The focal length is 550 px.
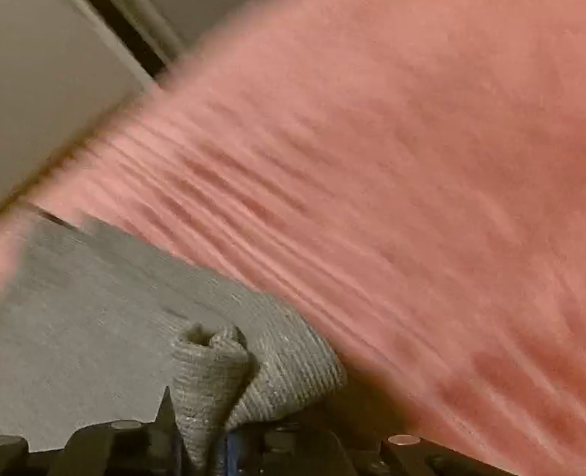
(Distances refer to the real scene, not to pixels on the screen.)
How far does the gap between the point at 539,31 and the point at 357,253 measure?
0.153 m

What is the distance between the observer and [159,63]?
1458 millimetres

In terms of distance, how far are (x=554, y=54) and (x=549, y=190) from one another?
0.086 meters

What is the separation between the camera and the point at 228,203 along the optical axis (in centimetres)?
29.0

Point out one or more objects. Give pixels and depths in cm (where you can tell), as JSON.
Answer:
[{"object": "pink bedspread", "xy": [527, 123], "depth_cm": 21.9}, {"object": "grey pants", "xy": [213, 369]}]

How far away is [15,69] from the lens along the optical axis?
1557mm

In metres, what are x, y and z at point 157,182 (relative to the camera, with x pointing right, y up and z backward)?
(-0.085, 0.036, -0.341)

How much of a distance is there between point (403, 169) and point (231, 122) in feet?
0.450

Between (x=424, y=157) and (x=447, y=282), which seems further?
(x=424, y=157)

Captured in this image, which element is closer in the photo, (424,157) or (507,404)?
(507,404)

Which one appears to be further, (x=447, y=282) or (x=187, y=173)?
(x=187, y=173)

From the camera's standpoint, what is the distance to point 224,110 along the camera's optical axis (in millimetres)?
352

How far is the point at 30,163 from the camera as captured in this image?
5.656ft

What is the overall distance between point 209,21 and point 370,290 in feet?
4.028

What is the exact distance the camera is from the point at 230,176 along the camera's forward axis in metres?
0.303

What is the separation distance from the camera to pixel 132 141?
0.396 meters

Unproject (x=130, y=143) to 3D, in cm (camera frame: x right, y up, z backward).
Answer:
(-11.9, 7.1, -39.6)

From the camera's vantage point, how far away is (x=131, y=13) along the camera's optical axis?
1.375m
